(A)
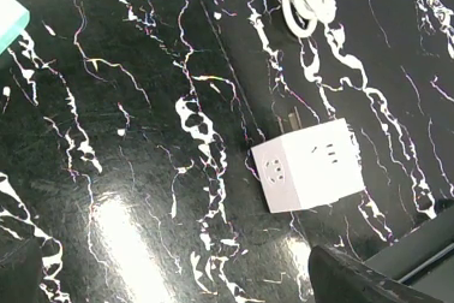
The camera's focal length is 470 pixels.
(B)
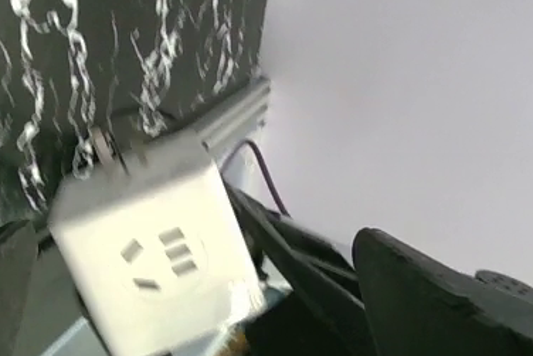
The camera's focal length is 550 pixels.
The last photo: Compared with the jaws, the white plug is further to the left in the image.
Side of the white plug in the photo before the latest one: right.
